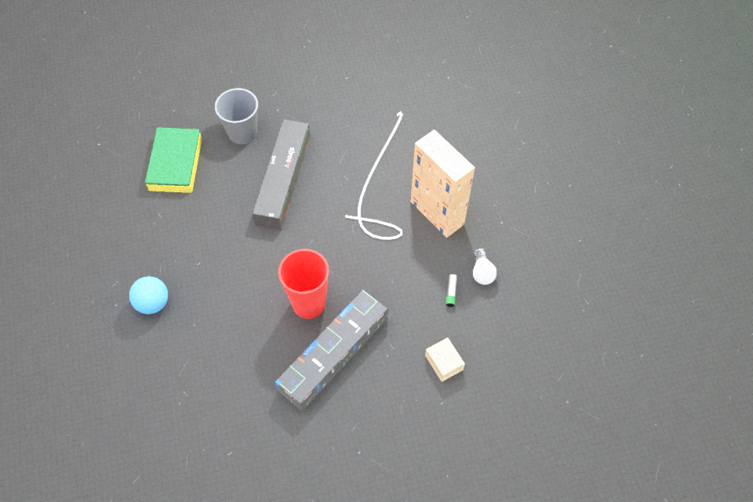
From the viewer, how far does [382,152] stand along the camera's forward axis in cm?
142.6

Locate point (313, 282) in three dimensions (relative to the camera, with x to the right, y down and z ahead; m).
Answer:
(-0.097, 0.049, 1.283)

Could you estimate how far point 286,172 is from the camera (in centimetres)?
136.5

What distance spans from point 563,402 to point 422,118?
548 millimetres

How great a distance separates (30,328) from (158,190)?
0.295 meters

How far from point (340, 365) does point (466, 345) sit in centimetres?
19.2

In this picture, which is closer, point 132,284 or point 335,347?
point 335,347

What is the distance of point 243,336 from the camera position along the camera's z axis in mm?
1270

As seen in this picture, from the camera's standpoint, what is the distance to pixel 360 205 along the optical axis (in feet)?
4.515

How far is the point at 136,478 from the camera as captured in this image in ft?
3.831

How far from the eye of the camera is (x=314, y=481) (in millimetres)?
1166

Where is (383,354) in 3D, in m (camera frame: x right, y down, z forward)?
(0.011, 0.156, 1.256)

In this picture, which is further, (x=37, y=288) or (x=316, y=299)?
(x=37, y=288)

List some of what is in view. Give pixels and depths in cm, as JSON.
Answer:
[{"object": "box", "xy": [281, 175], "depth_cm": 136.3}]

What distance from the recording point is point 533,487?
116.3 centimetres

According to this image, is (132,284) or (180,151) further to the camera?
(180,151)

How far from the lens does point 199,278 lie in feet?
4.316

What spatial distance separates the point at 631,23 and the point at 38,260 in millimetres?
1132
